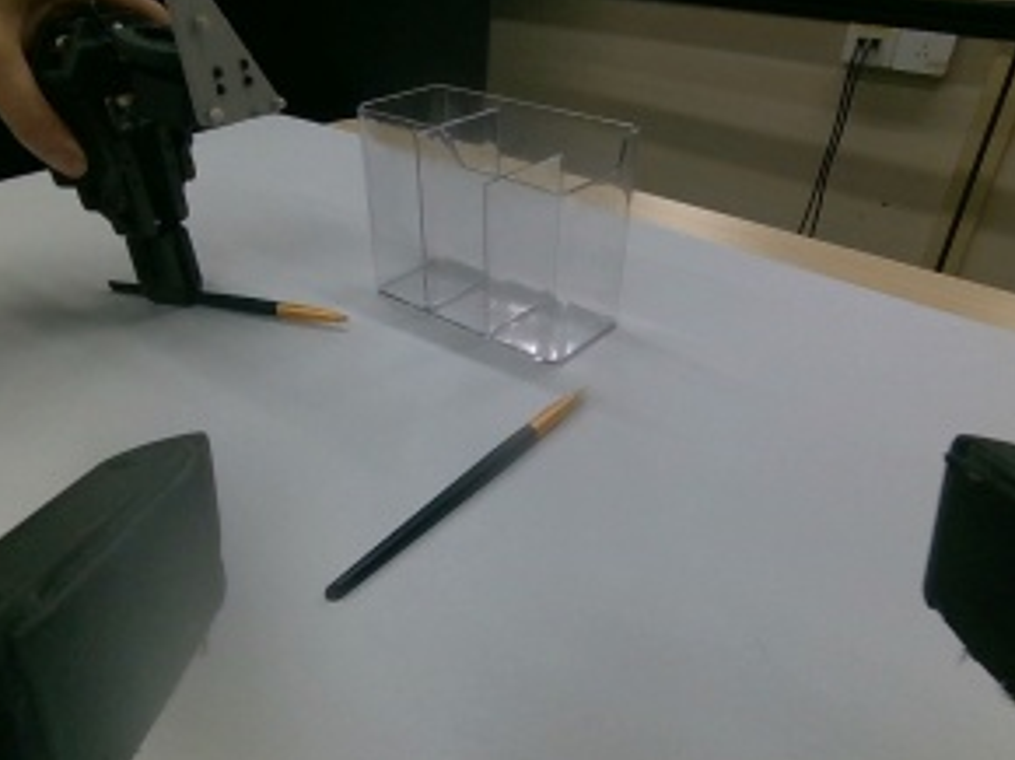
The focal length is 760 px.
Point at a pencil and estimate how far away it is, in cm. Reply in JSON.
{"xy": [512, 450], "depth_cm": 30.3}
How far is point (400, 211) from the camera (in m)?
0.38
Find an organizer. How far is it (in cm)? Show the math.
Location: (456, 246)
Endpoints: (368, 198), (626, 250)
Size in pixels = sqrt((626 - 368)**2 + (250 - 198)**2) = 263 px
Actual size ~ 13.2 cm
Depth = focal length * actual size / size in pixels = 760 * 13.2 / 263 = 38.1 cm
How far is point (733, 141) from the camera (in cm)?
152.8
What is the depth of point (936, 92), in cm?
128.4
